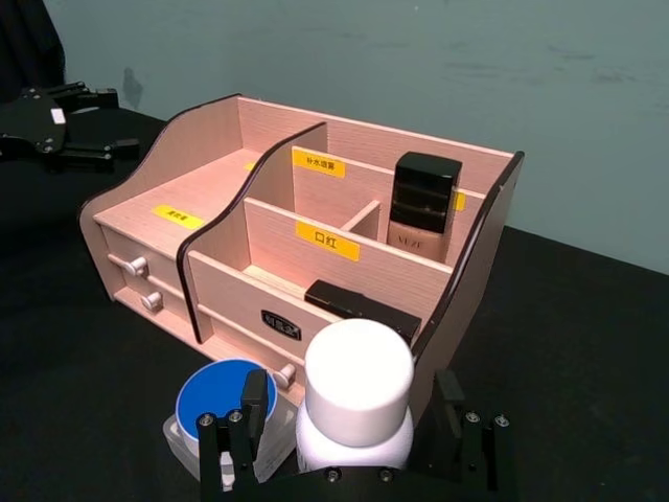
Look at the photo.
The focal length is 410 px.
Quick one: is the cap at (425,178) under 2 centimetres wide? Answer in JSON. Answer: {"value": false}
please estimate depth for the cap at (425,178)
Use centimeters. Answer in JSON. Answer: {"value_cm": 24.8}
